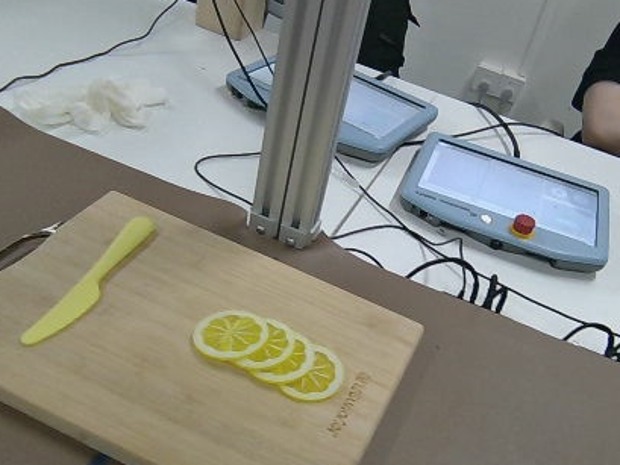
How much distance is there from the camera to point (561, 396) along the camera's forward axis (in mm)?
599

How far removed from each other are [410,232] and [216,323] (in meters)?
0.428

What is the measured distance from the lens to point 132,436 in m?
0.480

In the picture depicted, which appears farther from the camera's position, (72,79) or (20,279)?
(72,79)

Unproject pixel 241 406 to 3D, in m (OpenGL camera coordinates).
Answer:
(-0.050, -0.128, -0.513)

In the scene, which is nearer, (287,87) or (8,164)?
(287,87)

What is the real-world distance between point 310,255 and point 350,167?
0.383 metres

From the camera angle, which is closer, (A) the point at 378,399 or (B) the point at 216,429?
(B) the point at 216,429

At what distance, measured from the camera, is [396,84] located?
4.116 feet

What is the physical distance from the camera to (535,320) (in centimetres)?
83.4

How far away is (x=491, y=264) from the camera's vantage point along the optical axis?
0.906m

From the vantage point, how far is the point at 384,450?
52.2 cm

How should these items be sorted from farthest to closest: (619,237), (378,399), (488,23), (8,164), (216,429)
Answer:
(488,23) > (619,237) > (8,164) > (378,399) > (216,429)

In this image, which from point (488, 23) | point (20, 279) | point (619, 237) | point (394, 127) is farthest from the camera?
point (488, 23)

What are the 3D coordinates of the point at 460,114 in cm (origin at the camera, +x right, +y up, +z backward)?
(26.3, 20.7, -122.6)

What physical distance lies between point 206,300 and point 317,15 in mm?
248

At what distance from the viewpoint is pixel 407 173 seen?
1.047 metres

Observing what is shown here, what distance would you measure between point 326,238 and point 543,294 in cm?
33.6

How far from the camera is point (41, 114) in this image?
99.2 cm

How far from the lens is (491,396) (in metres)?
0.584

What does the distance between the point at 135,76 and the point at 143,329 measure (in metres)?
0.682

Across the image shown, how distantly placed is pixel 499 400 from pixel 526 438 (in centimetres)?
4.1

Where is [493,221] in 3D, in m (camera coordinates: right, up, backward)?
(0.249, 0.015, -0.939)
